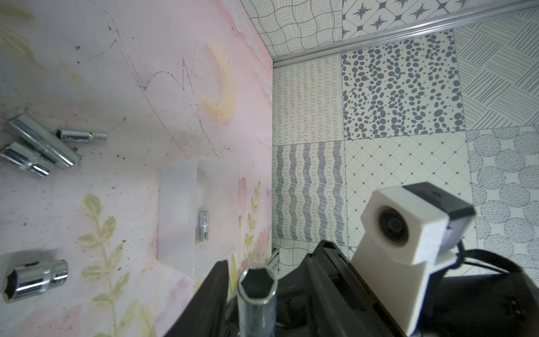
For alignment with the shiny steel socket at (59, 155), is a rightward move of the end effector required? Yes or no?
no
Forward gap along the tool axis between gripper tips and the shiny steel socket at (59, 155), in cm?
8.9
